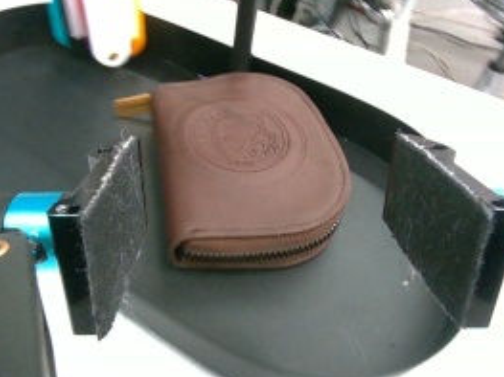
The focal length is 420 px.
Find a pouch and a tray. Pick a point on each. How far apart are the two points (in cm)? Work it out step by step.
Pouch: pixel (255, 171), depth ≈ 18.3 cm
Tray: pixel (309, 332), depth ≈ 16.7 cm
Offset across the image ≈ 6.8 cm
Depth offset = 18.3 - 16.7 = 1.6 cm
Distance = √(offset across the image² + depth offset²) = √(6.8² + 1.6²) = 7.0 cm
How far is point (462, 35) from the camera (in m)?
1.655
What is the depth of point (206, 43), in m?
0.248
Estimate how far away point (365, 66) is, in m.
0.312
